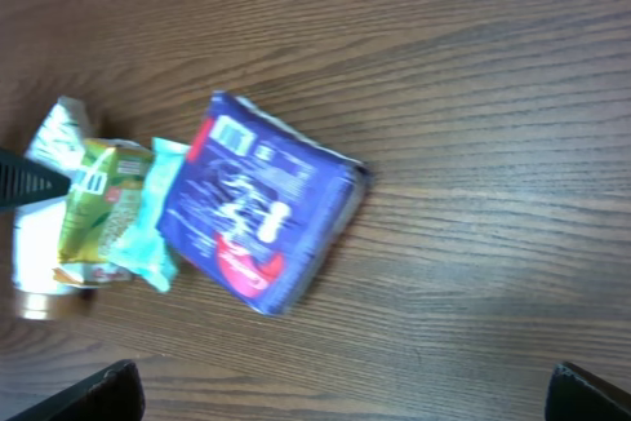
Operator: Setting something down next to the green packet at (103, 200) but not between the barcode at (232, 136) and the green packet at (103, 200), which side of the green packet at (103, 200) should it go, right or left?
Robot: left
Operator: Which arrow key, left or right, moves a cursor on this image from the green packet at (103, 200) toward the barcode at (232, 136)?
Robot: right
